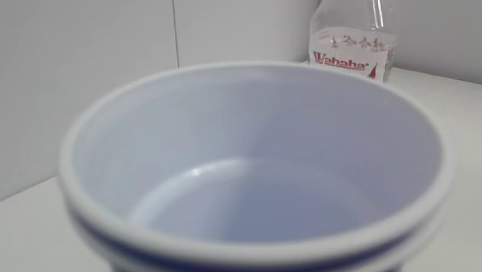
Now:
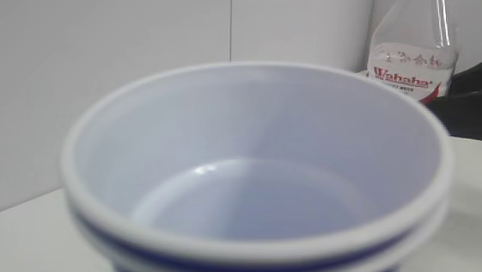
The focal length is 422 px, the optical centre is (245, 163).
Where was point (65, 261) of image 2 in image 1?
out of view
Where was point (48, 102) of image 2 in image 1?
out of view
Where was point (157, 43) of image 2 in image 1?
[101, 41]
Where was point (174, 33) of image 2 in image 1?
[118, 29]
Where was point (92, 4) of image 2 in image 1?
[25, 4]
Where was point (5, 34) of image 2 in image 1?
out of view
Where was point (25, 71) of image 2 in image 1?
out of view
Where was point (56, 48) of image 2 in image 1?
out of view
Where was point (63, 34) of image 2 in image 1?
out of view
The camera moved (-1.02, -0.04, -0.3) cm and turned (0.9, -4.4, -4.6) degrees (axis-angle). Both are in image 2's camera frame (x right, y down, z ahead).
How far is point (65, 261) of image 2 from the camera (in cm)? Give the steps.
Same point in image 1: out of view, so can't triangulate
Depth by eye: about 33.6 cm
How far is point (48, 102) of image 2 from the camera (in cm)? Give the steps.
Same point in image 1: out of view, so can't triangulate
Depth by eye: about 37.8 cm
